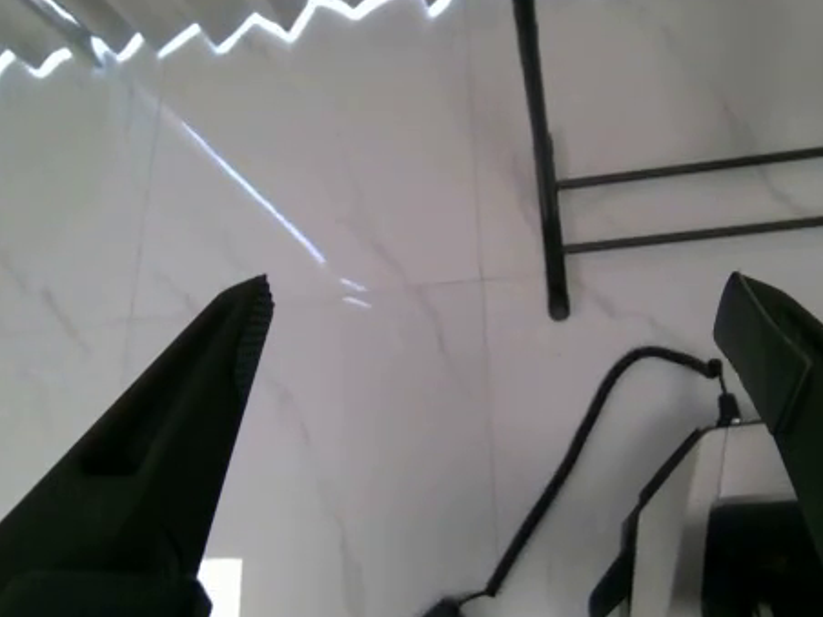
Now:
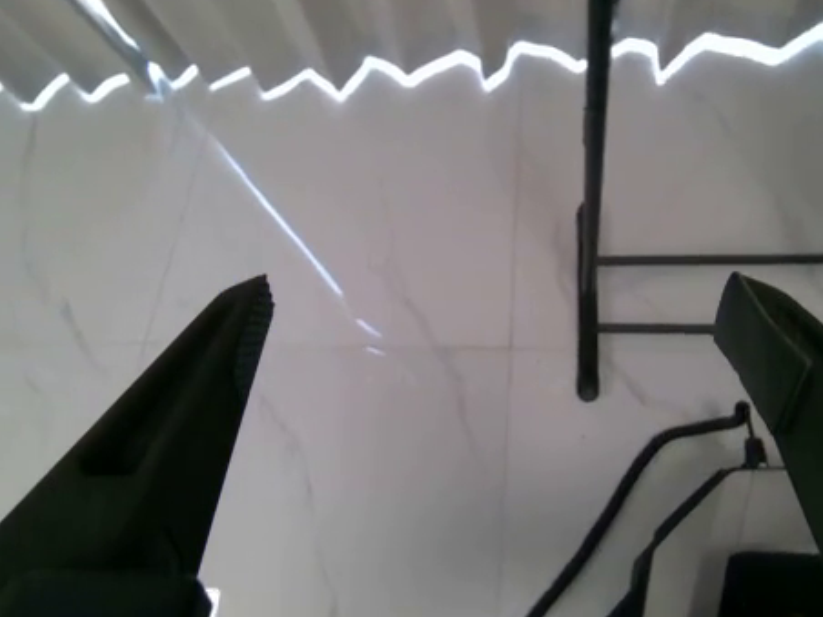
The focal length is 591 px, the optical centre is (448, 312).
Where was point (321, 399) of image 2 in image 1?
[307, 350]
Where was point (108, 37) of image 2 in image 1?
[45, 14]
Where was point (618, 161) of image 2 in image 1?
[568, 85]
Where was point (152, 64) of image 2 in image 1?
[94, 38]
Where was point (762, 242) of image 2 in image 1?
[713, 149]
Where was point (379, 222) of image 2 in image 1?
[342, 174]
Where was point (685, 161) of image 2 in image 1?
[633, 78]
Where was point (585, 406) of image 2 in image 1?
[557, 326]
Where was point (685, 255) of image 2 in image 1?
[641, 170]
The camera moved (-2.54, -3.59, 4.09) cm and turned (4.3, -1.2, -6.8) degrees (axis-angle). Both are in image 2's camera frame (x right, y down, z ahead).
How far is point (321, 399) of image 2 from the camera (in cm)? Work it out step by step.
In image 1: (307, 350)
Lens distortion: small
With the camera's turn undone = (307, 350) rotated by (-4.3, 1.2, 6.8) degrees = (313, 378)
Shift in y = 378 - 399 = -21 px
Pixels from centre = 378 - 312 = 66 px
Depth = (focal length * move down - pixels from centre * move ahead) / shift = (591 * (-3.59) - 66 * 4.09) / (-21) = (-2121.69 - 269.94) / (-21) = -2391.63 / (-21) = 113.9 cm
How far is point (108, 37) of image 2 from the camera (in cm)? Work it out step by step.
In image 1: (45, 14)
Lens distortion: too large to triangulate
Estimated depth: about 136.9 cm
